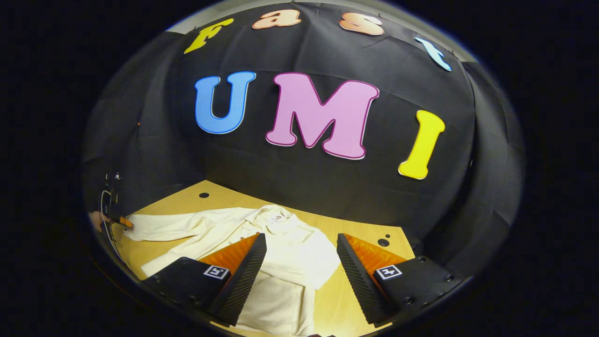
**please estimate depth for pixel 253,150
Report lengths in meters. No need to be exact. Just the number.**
0.60

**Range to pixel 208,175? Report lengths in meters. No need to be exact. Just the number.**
0.73

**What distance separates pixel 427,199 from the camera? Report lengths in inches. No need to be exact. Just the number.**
21

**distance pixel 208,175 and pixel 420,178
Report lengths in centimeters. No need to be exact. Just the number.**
106

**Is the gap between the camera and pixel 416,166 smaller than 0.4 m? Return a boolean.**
False

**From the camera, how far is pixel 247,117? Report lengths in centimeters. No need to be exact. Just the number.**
54

